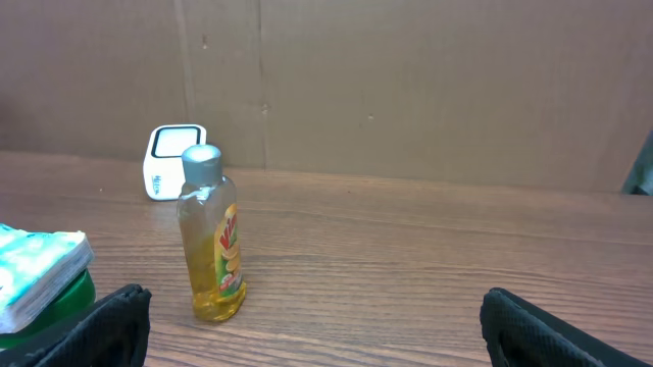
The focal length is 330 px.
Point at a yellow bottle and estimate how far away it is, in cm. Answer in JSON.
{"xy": [207, 210], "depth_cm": 27.3}
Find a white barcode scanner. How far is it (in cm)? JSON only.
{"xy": [173, 138], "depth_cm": 54.7}
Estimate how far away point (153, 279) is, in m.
0.361
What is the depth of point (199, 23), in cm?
55.1
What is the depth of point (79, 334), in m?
0.068
